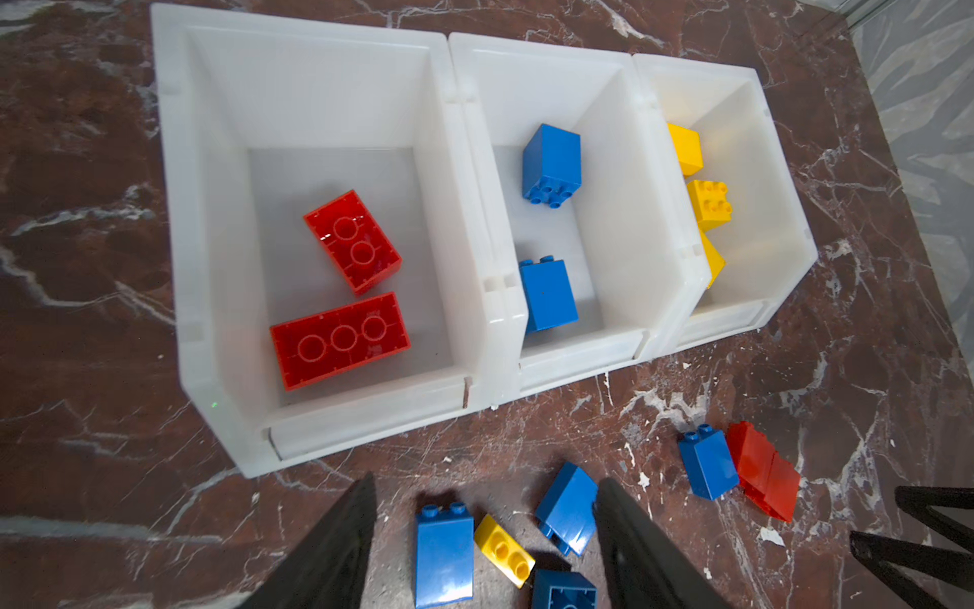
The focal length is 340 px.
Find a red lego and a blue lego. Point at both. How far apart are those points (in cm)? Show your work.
Red lego: at (326, 343), depth ≈ 18.1 cm
Blue lego: at (553, 150), depth ≈ 23.7 cm
Offset across the image ≈ 17.8 cm
Depth offset = 23.7 - 18.1 = 5.6 cm
Distance = √(offset across the image² + depth offset²) = √(17.8² + 5.6²) = 18.7 cm
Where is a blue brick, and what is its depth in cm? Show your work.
Position in the image: (705, 451)
Opposite edges: (686, 469), (730, 454)
Size in pixels = √((730 - 686)² + (469 - 454)²) = 46 px
Physical size ≈ 3.6 cm
Distance from the camera = focal length × physical size / size in pixels = 340 × 3.6 / 46 = 26.6 cm
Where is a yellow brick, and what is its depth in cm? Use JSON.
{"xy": [498, 546], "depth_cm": 19.1}
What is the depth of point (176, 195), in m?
0.12
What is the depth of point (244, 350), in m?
0.15
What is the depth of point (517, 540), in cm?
21.4
